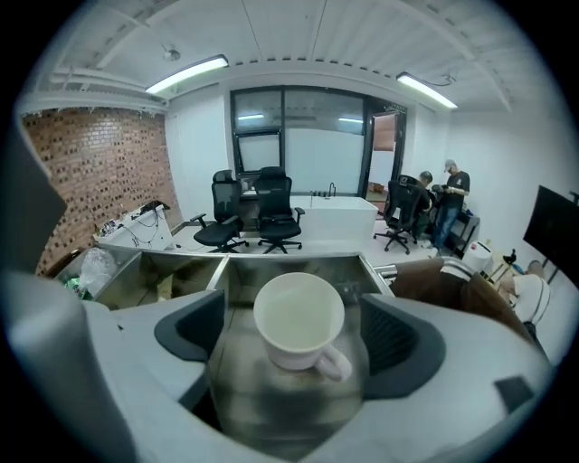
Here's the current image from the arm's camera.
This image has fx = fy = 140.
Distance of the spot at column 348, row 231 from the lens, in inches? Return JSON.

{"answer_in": 85.7}

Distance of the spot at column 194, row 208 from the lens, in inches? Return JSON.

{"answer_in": 100.1}

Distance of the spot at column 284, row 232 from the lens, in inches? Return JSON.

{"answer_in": 61.5}

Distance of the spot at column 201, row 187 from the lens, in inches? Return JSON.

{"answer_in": 92.4}

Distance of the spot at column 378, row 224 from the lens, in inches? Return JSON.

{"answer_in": 101.4}

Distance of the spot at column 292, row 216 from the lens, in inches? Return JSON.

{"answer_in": 76.3}

